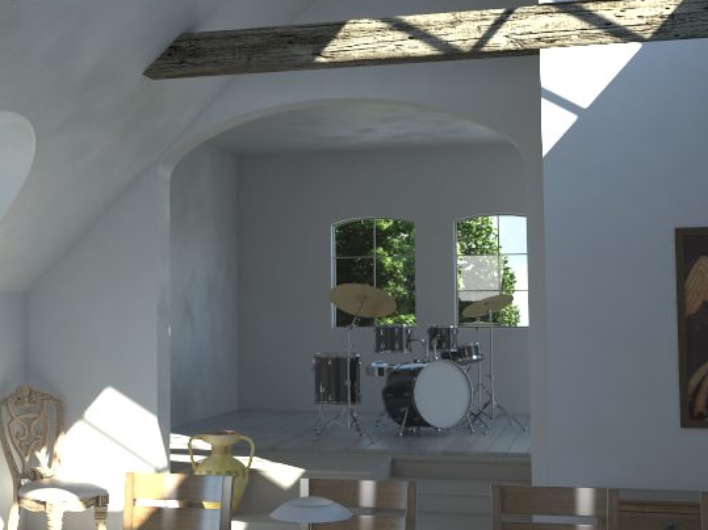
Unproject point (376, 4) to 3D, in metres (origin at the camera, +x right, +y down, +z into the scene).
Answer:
(0.15, -1.78, 7.95)

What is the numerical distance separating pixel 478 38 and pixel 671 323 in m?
1.87

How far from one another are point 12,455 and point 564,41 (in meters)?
4.52

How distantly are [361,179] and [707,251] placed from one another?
723 cm

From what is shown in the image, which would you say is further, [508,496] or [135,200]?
[135,200]

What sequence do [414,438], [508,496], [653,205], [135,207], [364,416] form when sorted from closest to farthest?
[508,496] → [653,205] → [135,207] → [414,438] → [364,416]

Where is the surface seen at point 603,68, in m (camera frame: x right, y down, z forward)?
(1.34, -1.06, 6.38)

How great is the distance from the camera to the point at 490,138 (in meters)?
12.4

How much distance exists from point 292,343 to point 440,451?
4054 millimetres

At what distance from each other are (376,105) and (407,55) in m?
3.64

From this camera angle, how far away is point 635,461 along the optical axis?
6.29 m

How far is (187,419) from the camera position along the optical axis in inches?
462

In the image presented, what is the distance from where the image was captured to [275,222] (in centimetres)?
1340

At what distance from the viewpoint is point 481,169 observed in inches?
510

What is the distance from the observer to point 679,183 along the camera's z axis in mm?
6287

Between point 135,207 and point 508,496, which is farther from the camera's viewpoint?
point 135,207

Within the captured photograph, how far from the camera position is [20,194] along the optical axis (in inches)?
276

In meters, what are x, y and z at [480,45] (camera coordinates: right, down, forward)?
(0.70, -1.23, 6.54)

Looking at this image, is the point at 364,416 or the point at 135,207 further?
the point at 364,416

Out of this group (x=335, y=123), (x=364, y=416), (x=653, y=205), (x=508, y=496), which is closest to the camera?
(x=508, y=496)

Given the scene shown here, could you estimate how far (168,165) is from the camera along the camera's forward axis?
8370mm

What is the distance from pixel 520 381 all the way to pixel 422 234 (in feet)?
6.31

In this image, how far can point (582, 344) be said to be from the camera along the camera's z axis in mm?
6359
